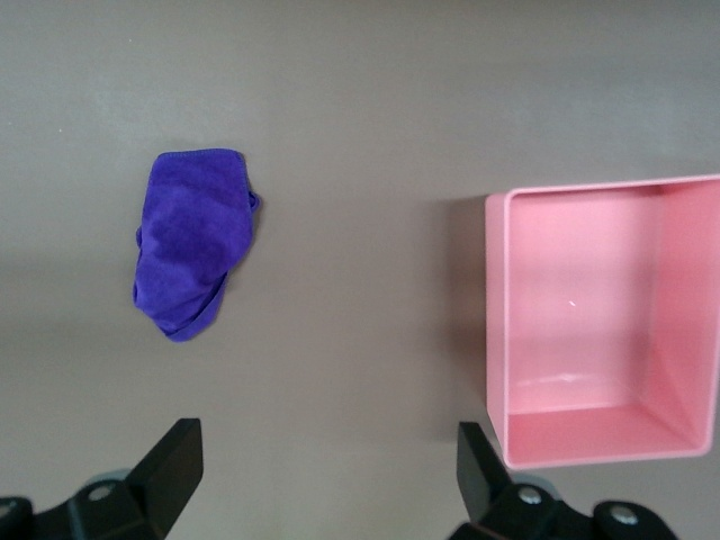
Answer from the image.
camera depth of the spot at x=600, y=69 (inches): 19.8
direct distance the spot at x=24, y=298–the spot at x=55, y=404 (inches): 5.8
the spot at x=250, y=216 or the spot at x=213, y=460 farther away: spot at x=213, y=460
the spot at x=271, y=326 → the spot at x=594, y=468 length (inches): 19.5
